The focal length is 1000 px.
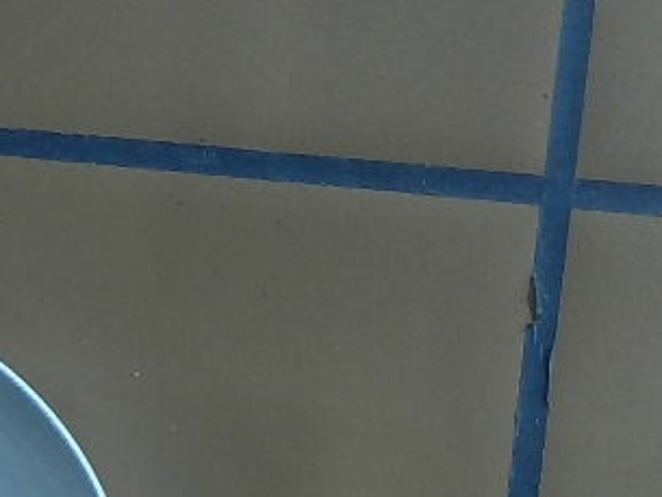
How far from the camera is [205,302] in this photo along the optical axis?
348mm

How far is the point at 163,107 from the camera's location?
1.161 feet

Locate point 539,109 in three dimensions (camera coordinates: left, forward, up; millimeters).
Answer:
(-70, 350, 47)

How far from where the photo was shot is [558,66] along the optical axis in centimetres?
35.1

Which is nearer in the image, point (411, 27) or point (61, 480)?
point (61, 480)

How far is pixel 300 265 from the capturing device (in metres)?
0.348

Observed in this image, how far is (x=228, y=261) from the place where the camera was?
349 mm

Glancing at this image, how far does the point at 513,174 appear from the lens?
0.348 meters

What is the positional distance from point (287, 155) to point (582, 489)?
152 millimetres

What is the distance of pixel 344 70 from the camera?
13.89 inches

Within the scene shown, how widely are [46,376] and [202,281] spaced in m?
0.065

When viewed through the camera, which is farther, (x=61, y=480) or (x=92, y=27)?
(x=92, y=27)

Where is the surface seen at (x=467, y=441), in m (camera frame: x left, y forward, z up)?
(-0.047, 0.341, -0.066)

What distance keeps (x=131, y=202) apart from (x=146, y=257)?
0.065 feet

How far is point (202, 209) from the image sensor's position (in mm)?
351

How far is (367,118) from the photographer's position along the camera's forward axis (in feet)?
1.153

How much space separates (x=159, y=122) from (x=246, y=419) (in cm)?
10.9

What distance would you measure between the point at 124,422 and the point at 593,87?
7.77 inches

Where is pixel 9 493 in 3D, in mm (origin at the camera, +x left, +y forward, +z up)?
(112, 338, -85)

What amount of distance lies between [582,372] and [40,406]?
0.182 m
